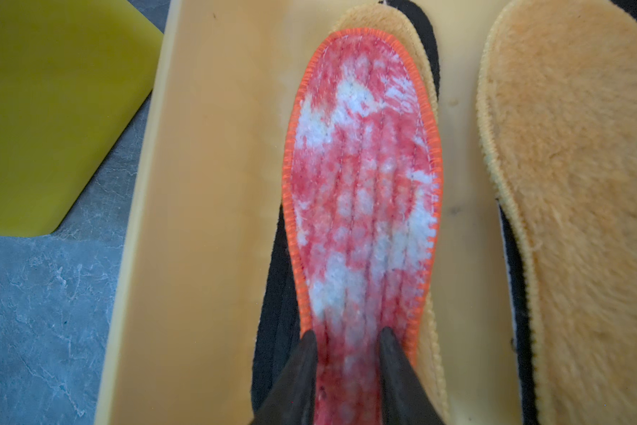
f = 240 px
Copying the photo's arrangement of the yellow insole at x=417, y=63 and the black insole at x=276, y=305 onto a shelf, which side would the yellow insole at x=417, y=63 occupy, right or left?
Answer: right
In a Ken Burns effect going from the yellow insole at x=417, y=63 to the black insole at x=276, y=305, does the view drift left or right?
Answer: left
